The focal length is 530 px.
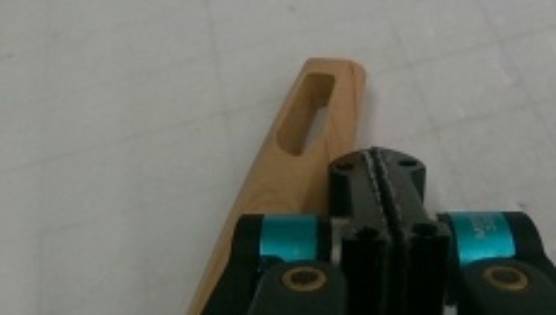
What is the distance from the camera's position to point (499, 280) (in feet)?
0.209

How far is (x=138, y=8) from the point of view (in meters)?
0.157

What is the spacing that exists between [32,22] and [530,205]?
14.7 centimetres

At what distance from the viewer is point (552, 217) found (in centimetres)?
10.3

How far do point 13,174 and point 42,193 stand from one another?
0.011 m

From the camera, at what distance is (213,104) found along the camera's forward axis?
0.134 metres

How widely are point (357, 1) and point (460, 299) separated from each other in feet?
0.326

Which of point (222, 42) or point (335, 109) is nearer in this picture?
point (335, 109)

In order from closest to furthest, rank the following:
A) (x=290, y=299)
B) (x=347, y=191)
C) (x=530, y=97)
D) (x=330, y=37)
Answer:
(x=290, y=299), (x=347, y=191), (x=530, y=97), (x=330, y=37)

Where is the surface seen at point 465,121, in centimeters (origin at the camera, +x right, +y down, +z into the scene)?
(4.3, -0.8, 11.8)

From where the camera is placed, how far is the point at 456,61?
12.7 cm

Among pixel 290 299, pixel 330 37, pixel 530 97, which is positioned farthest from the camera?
pixel 330 37

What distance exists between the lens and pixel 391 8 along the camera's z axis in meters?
0.139

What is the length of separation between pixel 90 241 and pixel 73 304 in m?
0.014

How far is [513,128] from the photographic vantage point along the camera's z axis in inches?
4.52

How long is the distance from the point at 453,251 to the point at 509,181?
4.6 cm

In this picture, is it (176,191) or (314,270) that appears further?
(176,191)

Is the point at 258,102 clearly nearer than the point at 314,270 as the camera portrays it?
No

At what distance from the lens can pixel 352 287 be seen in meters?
0.071

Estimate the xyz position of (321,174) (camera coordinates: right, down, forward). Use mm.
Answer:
(8, 3, 96)

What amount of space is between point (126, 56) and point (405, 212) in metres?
0.102

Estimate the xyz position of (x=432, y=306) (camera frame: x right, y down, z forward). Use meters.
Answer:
(0.021, 0.020, 0.069)

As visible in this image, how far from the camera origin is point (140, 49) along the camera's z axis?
14.9 cm
